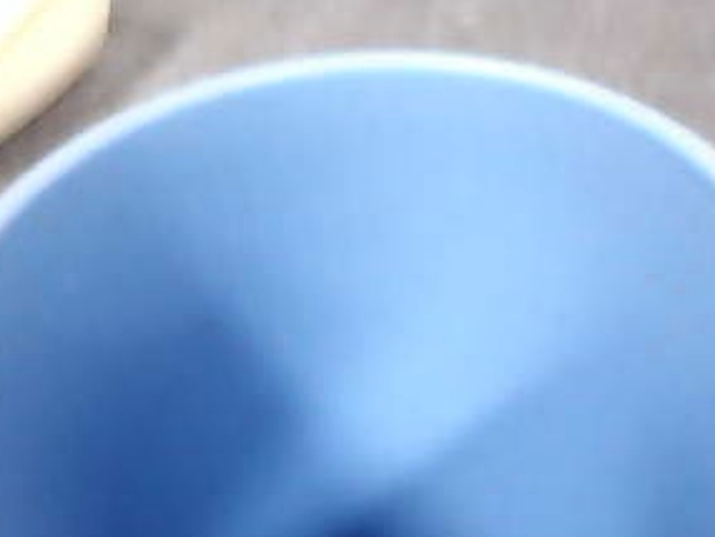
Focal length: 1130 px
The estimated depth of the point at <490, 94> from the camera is 10.9 cm.
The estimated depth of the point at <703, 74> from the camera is 29.6 cm.
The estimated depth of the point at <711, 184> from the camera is 9.6 cm.
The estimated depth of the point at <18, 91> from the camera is 28.6 cm.
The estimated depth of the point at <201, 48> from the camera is 32.4 cm.
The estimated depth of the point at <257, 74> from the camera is 11.1 cm.
